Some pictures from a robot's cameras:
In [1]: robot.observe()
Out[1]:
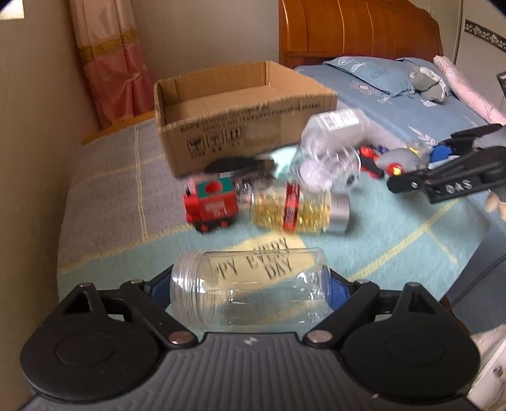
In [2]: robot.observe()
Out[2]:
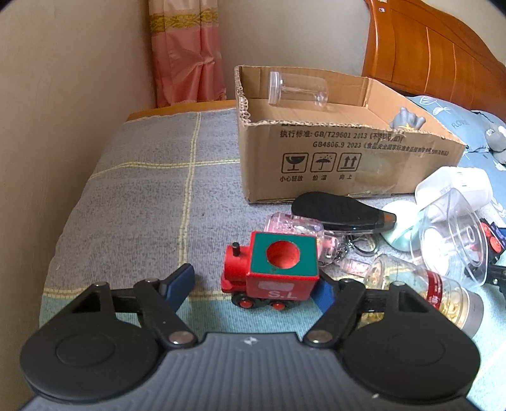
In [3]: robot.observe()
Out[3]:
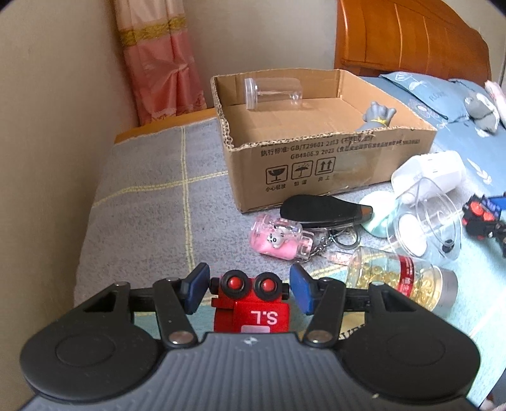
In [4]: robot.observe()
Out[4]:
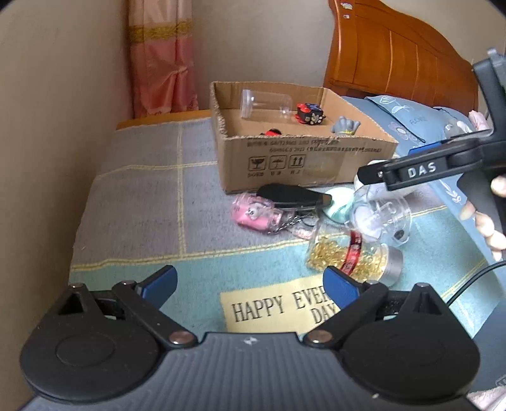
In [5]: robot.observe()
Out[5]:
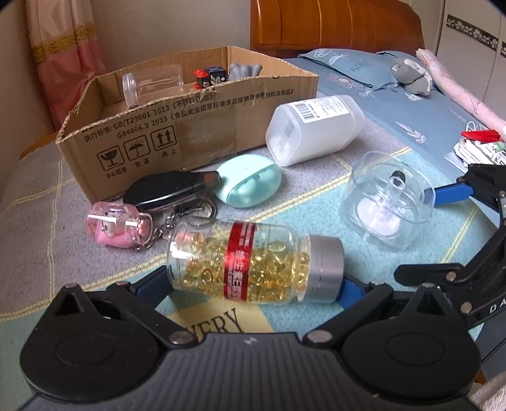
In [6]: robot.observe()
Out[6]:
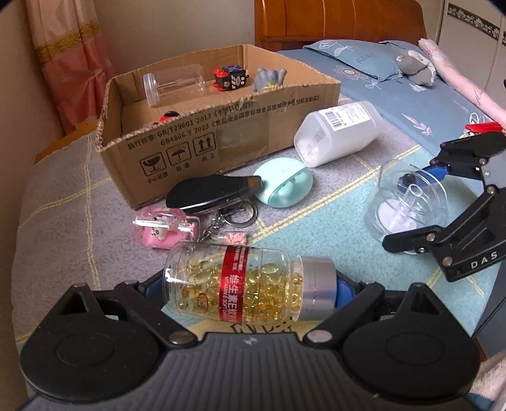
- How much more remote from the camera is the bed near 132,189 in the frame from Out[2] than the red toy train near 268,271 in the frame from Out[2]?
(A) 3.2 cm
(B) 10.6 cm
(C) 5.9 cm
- B
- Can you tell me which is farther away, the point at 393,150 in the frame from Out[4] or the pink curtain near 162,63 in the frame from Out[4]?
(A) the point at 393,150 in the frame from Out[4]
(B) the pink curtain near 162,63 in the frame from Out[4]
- B
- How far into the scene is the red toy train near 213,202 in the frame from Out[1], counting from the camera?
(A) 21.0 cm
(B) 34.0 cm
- A
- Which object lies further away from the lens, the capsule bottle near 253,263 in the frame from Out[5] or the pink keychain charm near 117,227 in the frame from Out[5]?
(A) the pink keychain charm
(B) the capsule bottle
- A
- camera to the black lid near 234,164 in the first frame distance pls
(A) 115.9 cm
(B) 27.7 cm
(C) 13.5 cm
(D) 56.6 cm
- B
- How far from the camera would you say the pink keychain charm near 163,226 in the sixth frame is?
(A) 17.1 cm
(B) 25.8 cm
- A
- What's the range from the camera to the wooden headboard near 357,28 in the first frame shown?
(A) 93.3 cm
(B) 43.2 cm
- A
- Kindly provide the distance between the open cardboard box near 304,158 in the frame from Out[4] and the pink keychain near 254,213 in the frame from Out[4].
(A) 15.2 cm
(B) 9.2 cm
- B
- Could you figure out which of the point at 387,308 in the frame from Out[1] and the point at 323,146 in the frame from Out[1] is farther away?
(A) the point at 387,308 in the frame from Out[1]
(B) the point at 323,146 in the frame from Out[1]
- B
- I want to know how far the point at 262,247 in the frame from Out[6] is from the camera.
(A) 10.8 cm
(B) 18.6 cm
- B
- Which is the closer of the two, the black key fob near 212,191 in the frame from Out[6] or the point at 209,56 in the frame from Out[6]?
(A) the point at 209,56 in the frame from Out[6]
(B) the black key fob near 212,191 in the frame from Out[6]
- B
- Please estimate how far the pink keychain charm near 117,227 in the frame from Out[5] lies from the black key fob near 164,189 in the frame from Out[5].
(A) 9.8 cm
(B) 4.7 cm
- B
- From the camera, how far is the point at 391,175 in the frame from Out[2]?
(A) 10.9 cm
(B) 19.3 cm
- B
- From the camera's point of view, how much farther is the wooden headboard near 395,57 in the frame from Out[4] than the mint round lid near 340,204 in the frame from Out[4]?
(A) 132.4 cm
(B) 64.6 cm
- B
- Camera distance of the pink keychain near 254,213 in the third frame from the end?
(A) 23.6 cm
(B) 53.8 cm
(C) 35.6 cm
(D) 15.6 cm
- A
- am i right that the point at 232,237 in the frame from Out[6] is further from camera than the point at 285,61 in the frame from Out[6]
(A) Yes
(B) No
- B
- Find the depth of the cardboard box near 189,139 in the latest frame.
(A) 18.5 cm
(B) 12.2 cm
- A
